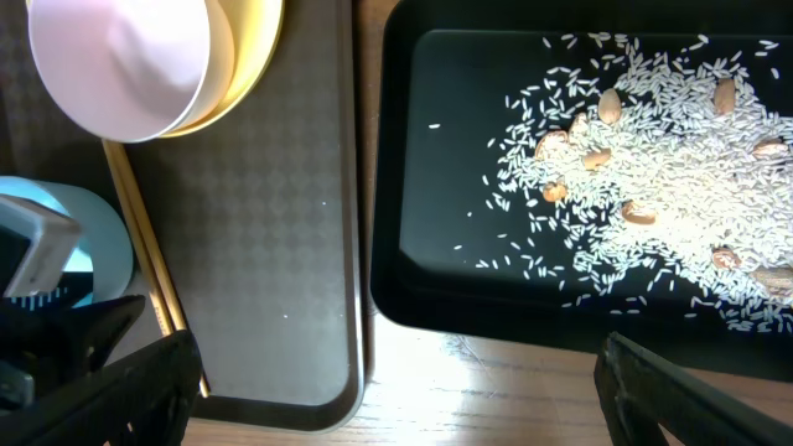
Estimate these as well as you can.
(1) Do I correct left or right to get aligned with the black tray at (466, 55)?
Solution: Right.
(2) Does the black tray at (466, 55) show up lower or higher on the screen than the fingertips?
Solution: Higher.
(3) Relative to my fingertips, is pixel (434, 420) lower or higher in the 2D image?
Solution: Lower.
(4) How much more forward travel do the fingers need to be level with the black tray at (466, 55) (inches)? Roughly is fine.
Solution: Approx. 7 in.
